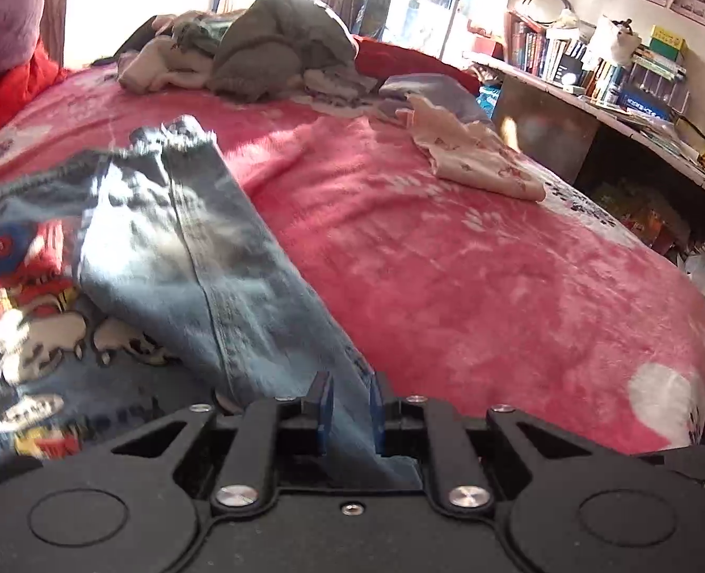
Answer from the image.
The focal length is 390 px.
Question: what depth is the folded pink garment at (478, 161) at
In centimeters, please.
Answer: ~44.6 cm

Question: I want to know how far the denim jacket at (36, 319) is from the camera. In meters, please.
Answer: ~0.164 m

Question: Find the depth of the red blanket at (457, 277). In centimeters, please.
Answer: ~29.2 cm

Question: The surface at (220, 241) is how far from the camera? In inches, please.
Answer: ~9.1 in

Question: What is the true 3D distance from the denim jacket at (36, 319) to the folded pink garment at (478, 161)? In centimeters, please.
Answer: ~46.5 cm

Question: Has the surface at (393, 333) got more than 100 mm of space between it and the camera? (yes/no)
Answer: yes

